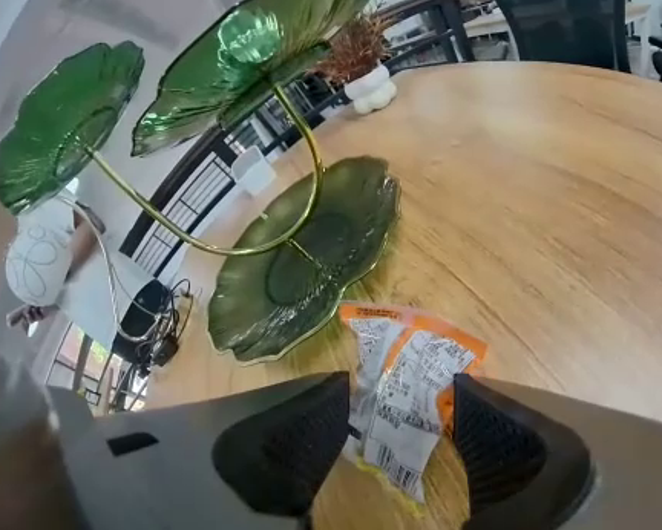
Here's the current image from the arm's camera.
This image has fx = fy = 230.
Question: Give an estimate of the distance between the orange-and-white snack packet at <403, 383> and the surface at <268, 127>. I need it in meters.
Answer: Just about 6.080m.

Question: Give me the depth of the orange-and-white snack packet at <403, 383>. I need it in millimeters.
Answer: About 95mm.

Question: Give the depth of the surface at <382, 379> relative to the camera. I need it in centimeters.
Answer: The depth is 10.8cm.

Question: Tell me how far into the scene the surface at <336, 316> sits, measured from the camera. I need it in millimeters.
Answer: It's about 190mm away.

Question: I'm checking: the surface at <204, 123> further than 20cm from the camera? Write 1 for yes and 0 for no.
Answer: 0

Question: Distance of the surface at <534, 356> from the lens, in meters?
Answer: It's 0.083m away.

